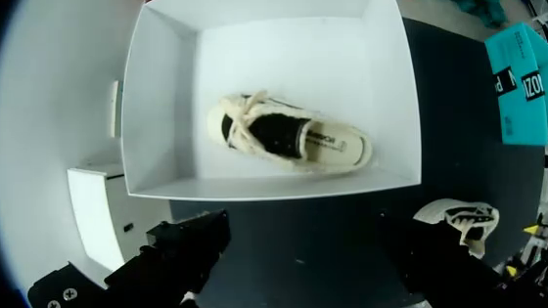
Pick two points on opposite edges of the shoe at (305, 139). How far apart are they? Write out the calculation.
True size ≈ 24.9 cm
Edge pixels: (213, 108), (367, 161)
Apparent size = √((367 − 213)² + (161 − 108)²) = 163 px
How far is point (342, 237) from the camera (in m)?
0.347
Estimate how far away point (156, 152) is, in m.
0.284
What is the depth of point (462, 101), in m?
0.349
